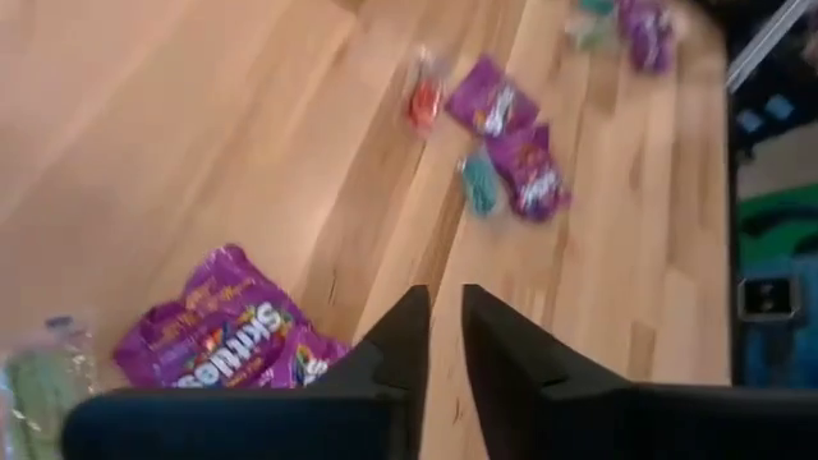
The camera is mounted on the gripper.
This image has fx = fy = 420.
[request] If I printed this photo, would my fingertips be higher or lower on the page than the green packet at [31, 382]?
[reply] higher
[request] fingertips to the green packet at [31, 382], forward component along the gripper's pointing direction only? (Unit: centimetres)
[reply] 4.7 centimetres
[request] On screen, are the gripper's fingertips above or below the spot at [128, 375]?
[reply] above
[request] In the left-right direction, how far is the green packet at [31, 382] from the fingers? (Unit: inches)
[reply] 6.8 inches to the left
